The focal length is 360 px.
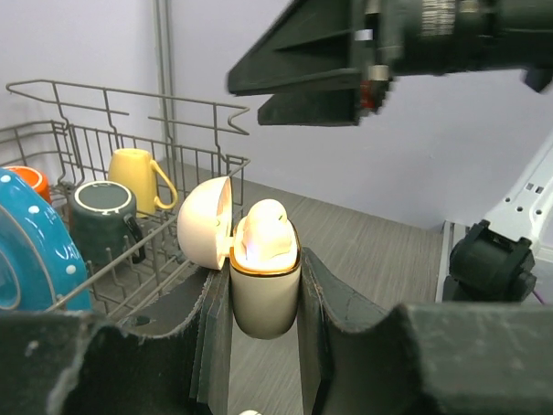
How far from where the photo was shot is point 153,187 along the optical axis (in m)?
0.597

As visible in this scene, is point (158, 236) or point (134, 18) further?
point (134, 18)

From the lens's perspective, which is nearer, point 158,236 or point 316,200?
point 158,236

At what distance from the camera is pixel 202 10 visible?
805mm

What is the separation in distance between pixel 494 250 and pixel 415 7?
0.317m

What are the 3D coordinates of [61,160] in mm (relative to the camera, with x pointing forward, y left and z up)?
(712, 432, 95)

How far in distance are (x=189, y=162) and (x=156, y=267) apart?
641mm

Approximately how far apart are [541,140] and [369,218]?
0.332 metres

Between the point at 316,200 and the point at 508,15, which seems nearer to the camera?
the point at 508,15

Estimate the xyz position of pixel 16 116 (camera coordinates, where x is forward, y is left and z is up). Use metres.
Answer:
(0.633, 0.466, 0.163)

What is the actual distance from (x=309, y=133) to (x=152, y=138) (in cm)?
42.2

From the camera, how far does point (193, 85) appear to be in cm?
89.1

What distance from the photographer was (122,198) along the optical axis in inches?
19.00

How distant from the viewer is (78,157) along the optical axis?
693mm

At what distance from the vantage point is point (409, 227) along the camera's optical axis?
2.414ft

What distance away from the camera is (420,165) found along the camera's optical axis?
0.732 meters

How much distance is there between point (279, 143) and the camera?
2.780 feet

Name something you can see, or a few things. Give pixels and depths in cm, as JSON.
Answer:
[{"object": "white earbud", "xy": [268, 231], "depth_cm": 10.7}, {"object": "charging case", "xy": [266, 304], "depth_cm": 10.8}]
